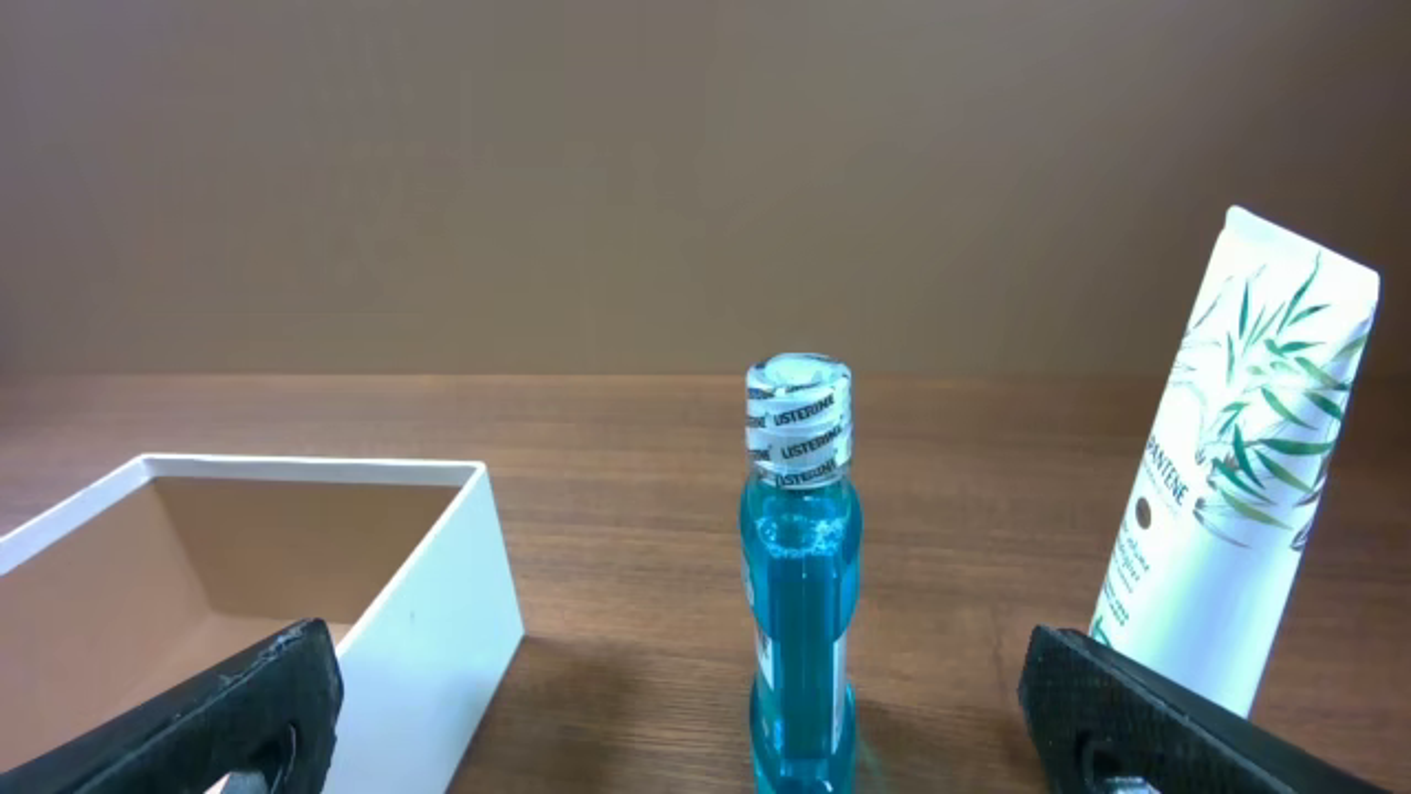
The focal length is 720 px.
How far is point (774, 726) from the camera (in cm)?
23.2
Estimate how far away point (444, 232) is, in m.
0.62
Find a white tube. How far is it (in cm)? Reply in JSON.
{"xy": [1240, 477], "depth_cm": 17.7}
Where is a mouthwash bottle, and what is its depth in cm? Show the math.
Pixel: (796, 585)
Edges: (744, 573), (860, 573)
Size in pixels = 860 − 744 = 116 px
Real size ≈ 3.4 cm
Distance = focal length × real size / size in pixels = 720 × 3.4 / 116 = 21.1 cm
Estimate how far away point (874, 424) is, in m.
0.54
